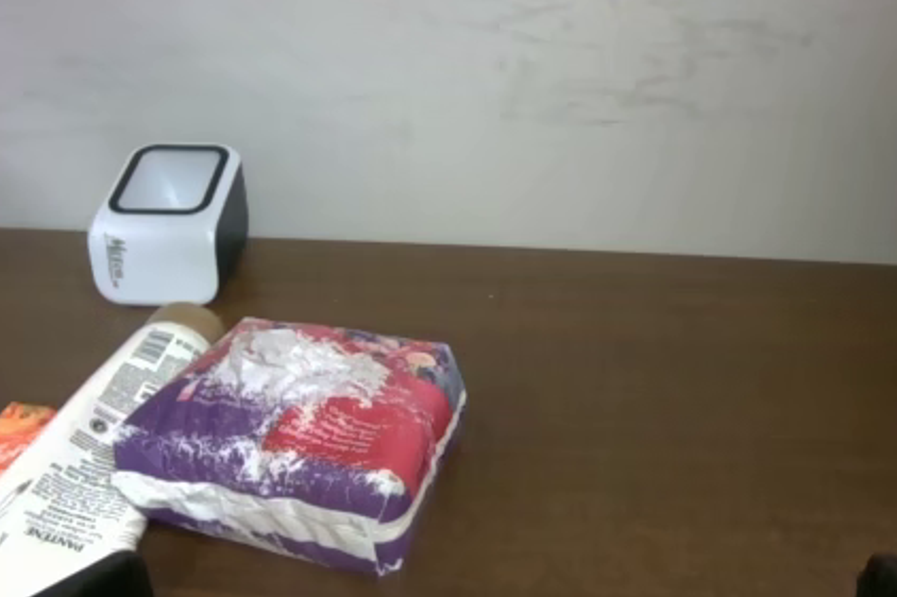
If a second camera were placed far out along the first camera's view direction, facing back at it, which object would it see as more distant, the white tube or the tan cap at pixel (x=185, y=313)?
The white tube

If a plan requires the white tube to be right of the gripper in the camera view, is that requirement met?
No

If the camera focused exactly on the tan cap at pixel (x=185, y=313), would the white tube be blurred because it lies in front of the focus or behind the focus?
In front of the focus

